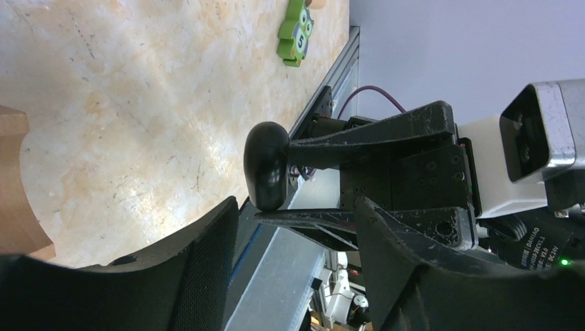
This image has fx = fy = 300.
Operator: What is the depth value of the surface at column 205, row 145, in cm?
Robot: 28.1 centimeters
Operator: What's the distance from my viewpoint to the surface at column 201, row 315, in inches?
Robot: 3.4 inches
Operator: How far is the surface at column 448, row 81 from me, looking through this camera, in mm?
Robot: 674 millimeters
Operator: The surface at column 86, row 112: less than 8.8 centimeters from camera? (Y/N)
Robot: N
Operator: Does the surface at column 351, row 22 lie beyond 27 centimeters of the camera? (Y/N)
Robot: Y
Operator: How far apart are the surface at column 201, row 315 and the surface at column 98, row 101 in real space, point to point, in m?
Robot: 0.154 meters
